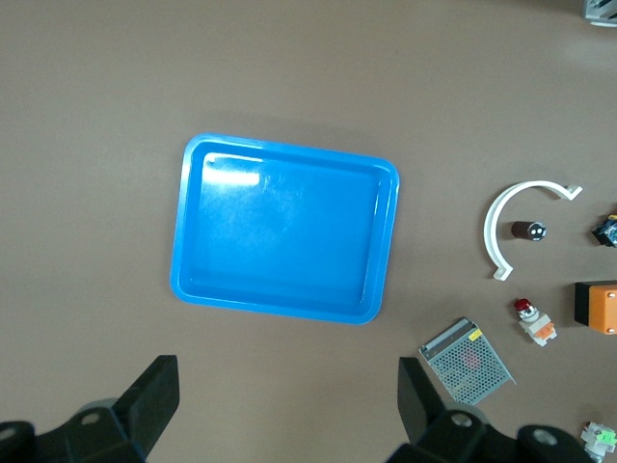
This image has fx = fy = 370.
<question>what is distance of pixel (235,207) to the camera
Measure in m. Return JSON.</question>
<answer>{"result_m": 0.601}</answer>
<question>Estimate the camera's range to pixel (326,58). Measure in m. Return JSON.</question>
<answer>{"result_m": 0.591}</answer>
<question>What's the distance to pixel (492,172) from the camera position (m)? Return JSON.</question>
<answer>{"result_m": 0.618}</answer>
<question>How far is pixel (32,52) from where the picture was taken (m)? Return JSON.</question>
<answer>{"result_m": 0.568}</answer>
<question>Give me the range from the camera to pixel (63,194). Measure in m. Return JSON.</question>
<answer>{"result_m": 0.587}</answer>
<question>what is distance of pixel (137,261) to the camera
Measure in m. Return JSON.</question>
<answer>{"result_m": 0.601}</answer>
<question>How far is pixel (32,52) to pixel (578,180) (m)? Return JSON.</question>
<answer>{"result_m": 0.901}</answer>
